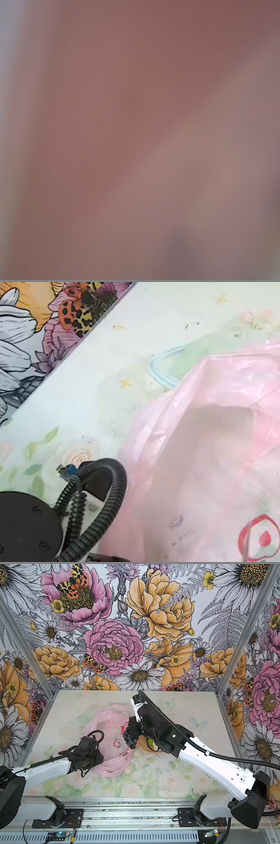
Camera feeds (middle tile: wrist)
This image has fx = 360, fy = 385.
(1) Which is farther out, pixel (176, 314) or pixel (239, 545)?
Solution: Pixel (176, 314).
(2) Is the separation between pixel (129, 340) and the camera under 30 centimetres? Yes or no?
Solution: No.
(3) What is the depth value of pixel (31, 349)? Round it. Write numbers in words.
Solution: Seventy-four centimetres.
